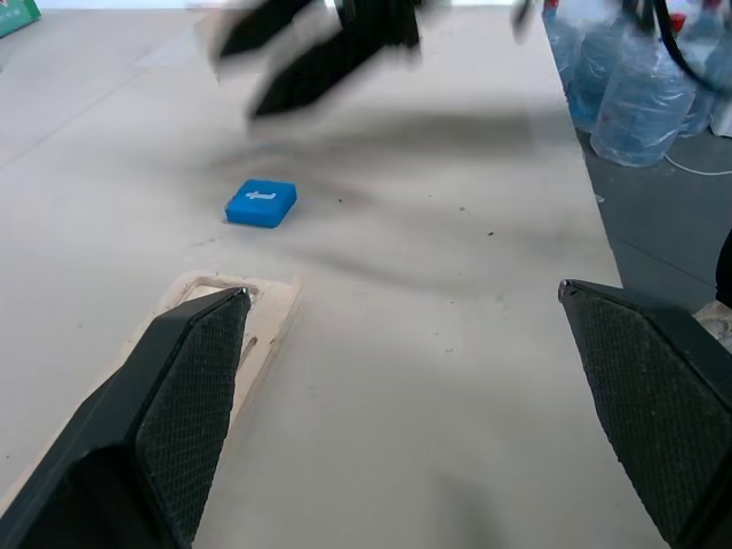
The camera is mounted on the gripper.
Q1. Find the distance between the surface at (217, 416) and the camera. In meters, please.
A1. 0.081 meters

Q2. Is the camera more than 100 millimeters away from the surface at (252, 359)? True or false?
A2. true

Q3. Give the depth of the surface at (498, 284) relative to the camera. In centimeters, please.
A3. 20.3 centimeters

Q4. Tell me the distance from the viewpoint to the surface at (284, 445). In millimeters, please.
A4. 152 millimeters

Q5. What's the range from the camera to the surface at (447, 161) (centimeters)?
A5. 28.0 centimeters

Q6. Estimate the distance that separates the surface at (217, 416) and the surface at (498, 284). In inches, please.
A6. 5.9 inches

